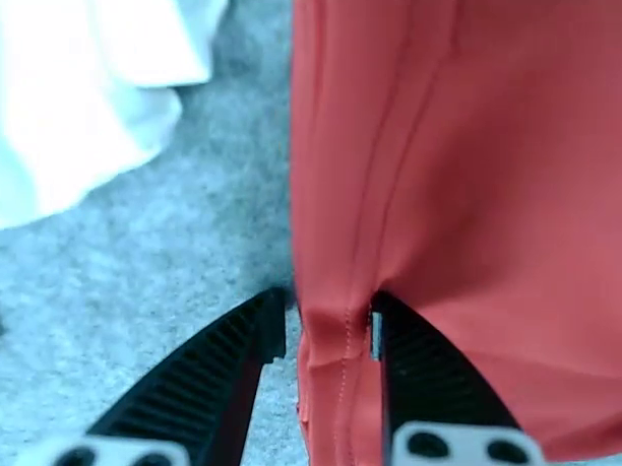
The red shirt located at (476,192) has a depth from the camera of 3.9 inches.
Depth-wise, the spot at pixel (480,193) exceeds the spot at pixel (253,29) by 1.1 inches.
As the crow flies, the spot at pixel (253,29) to the red shirt located at (476,192) is 2.3 inches.
The spot at pixel (87,393) lies at roughly 5.5 inches from the camera.
